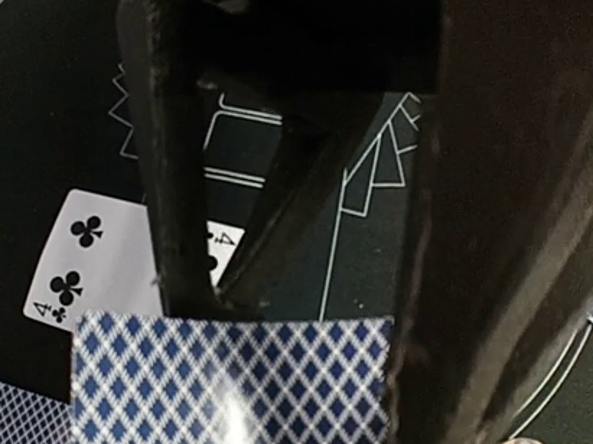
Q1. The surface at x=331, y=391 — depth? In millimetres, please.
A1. About 72 mm

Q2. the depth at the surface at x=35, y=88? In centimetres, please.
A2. About 22.6 cm

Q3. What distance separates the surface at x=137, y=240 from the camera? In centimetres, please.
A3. About 19.9 cm

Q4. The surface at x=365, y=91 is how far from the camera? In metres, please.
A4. About 0.119 m

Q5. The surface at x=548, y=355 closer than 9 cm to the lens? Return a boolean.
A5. True

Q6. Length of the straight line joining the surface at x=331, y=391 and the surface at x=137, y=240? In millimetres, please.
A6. About 148 mm

